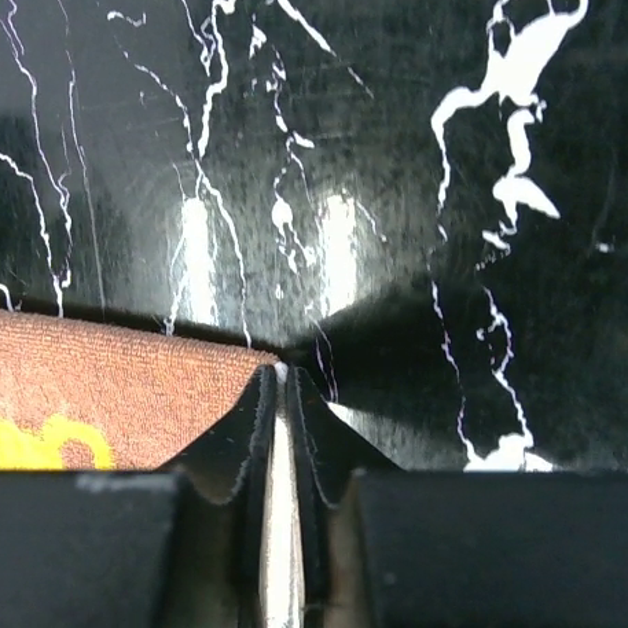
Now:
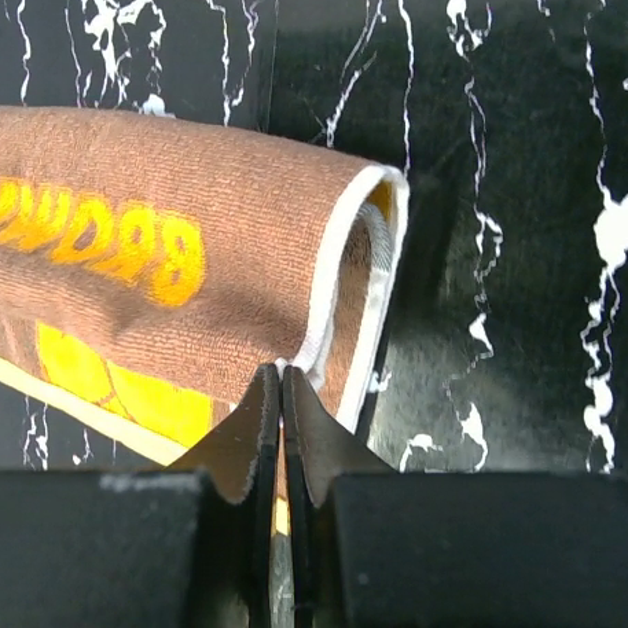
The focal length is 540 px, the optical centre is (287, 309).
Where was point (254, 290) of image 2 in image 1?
hidden
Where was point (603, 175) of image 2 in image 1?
[464, 425]
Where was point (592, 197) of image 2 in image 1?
[454, 446]
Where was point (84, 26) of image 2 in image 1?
out of view
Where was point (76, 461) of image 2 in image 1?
out of view
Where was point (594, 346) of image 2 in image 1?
hidden
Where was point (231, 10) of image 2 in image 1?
[40, 182]
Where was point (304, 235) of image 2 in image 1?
hidden
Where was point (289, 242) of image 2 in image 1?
hidden
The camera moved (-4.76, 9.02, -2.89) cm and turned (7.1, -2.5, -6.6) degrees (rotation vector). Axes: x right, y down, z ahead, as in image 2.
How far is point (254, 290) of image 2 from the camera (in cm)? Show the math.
In image 1: hidden, so can't triangulate
Estimated depth ≈ 17.0 cm
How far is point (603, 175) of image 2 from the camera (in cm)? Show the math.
In image 1: (464, 425)
Lens distortion: small
With the camera's turn undone = (464, 425) rotated by (-7.1, 2.5, 6.6) degrees = (478, 522)
Parallax in y = 522 − 175 = 347 px
Pixels from centre = 522 − 309 = 213 px
Depth = (focal length × move down − pixels from centre × move ahead) ÷ parallax = (540 × 9.02 − 213 × (-2.89)) ÷ 347 = (4870.8 − (-615.57)) ÷ 347 = 5486.37 ÷ 347 = 15.8 cm
